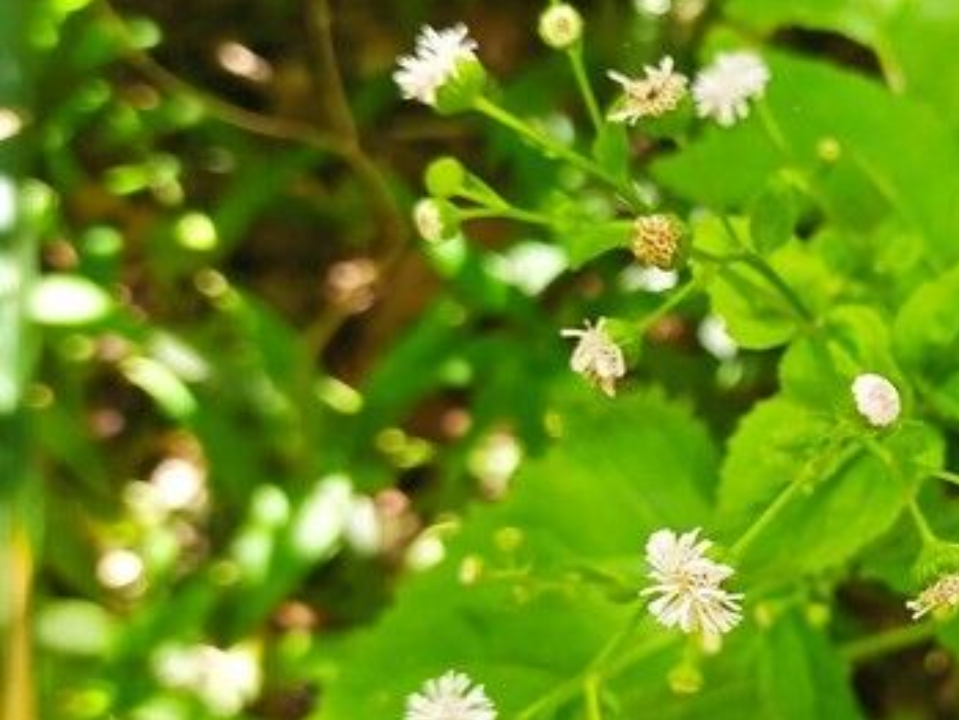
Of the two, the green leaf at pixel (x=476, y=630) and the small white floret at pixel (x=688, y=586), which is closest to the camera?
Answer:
The small white floret.
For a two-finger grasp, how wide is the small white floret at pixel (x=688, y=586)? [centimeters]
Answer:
1.0 centimeters.
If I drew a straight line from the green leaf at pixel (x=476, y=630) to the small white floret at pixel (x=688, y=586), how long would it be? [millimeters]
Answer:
45 millimeters.
